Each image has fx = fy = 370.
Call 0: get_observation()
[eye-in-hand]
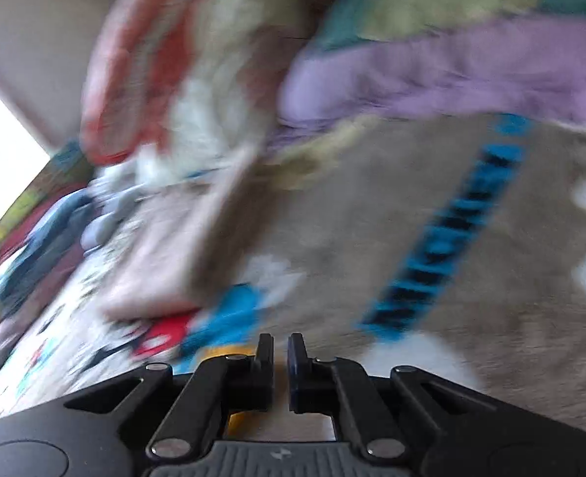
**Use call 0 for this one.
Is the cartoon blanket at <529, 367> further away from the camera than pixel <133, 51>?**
no

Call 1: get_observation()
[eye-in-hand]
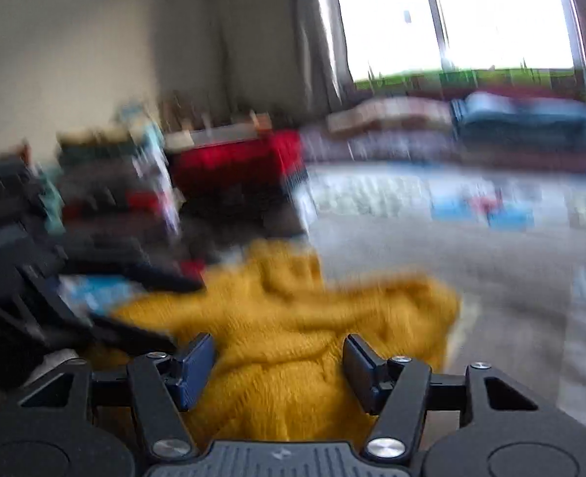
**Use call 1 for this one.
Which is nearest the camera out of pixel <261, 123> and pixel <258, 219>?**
pixel <258, 219>

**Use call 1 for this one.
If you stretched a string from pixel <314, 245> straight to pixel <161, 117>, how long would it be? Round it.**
approx. 1.85 m

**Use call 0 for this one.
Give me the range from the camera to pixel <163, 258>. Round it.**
approx. 0.36 m

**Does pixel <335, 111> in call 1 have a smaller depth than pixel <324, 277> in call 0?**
no

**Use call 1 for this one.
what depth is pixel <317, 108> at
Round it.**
approx. 1.84 m

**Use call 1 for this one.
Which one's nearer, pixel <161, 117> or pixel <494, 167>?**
pixel <494, 167>

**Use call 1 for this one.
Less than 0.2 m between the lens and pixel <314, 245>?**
no

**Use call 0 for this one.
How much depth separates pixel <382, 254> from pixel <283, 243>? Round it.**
approx. 0.08 m

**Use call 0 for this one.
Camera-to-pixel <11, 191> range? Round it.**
approx. 1.43 m

